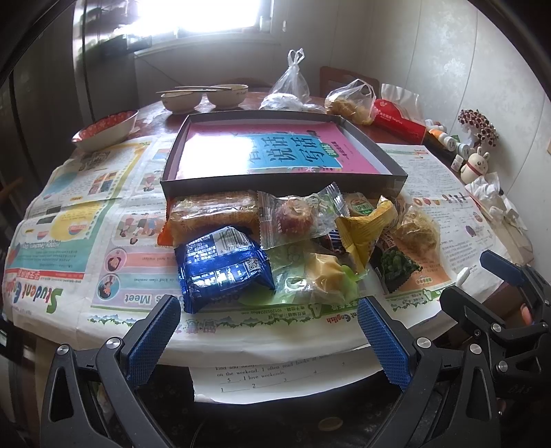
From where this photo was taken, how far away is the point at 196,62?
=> Close to 91.8 cm.
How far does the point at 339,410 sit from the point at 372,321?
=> Around 8.6 cm.
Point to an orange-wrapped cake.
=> 214,214
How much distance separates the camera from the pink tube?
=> I can't tell, because I don't see any pink tube.
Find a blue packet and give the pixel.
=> 220,265
